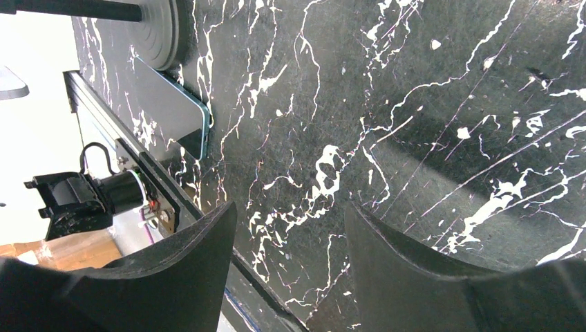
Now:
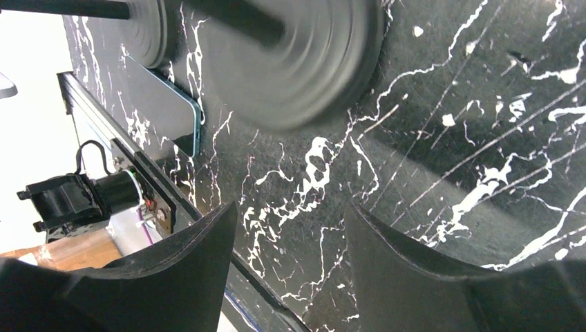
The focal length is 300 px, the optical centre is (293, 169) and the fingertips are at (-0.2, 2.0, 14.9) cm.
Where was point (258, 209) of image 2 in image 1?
[264, 214]
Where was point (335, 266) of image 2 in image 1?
[342, 273]
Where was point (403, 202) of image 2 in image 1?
[414, 212]
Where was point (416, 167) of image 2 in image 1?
[428, 178]
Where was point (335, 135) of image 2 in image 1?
[347, 144]
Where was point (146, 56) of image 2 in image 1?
[156, 58]
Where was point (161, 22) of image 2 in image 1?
[173, 25]
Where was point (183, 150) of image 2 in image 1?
[190, 152]
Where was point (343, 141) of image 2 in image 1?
[355, 150]
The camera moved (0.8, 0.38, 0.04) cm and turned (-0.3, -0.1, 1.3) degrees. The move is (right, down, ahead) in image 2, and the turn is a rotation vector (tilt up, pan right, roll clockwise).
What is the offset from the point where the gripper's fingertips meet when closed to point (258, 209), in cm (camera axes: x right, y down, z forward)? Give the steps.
Match in image 1: (264, 214)
Lens distortion: small
Corrected for the turn = (264, 214) rotated by (0.3, 0.1, -1.3) degrees = (266, 213)
Disparity in x = 266 − 258 = 8 px, too small to triangulate
Estimated depth ≈ 30.2 cm
Right of the camera = (x − centre x) × depth / focal length = (258 − 293) × 30.2 / 300 = -3.5 cm
Down from the camera = (y − centre y) × depth / focal length = (209 − 169) × 30.2 / 300 = 4.0 cm
Offset = (right, down, depth) − fingertips = (-3.5, 4.0, 30.2) − (-0.2, 2.0, 14.9) = (-3.3, 2.0, 15.3) cm
Between the fingers? no
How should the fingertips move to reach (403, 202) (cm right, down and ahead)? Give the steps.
Match in image 1: (414, 212)
Lens distortion: small
Corrected for the turn = (414, 212) rotated by (0.3, 0.1, -1.3) degrees = (415, 208)
Disparity in x = 415 − 403 = 12 px
Pixels from centre = 415 − 293 = 122 px
Depth = (focal length × move right − pixels from centre × move ahead) / disparity = (300 × 0.8 − 122 × 0.04) / 12 = (240 − 4.88) / 12 = 235.12 / 12 = 19.6 cm
Right of the camera = (x − centre x) × depth / focal length = (403 − 293) × 19.6 / 300 = 7.2 cm
Down from the camera = (y − centre y) × depth / focal length = (202 − 169) × 19.6 / 300 = 2.2 cm
Offset = (right, down, depth) − fingertips = (7.2, 2.2, 19.6) − (-0.2, 2.0, 14.9) = (7.4, 0.2, 4.7) cm
Between the fingers? no
